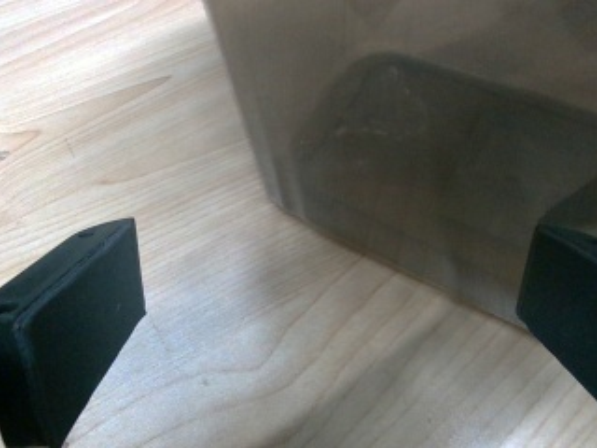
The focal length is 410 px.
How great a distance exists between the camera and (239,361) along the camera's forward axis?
0.144 metres

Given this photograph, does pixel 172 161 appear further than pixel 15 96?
No

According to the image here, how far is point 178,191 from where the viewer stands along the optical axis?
183 millimetres

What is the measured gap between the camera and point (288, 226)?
172mm

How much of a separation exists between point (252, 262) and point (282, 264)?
1.2 cm

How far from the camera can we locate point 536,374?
13.9cm

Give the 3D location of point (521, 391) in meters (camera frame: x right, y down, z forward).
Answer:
(0.075, 0.056, 0.136)

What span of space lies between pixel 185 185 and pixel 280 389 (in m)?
0.099

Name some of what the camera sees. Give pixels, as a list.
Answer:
- glossy grey box wall [458, 159]

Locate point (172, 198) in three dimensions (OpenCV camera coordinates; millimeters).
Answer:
(-57, -11, 181)

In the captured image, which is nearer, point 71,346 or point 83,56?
point 71,346

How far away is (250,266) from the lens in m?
0.163

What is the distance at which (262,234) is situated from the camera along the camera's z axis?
0.171 metres

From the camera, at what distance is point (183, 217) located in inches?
6.93

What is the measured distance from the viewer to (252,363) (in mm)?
144

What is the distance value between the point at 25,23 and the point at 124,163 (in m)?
0.149

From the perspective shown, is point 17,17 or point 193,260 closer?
point 193,260
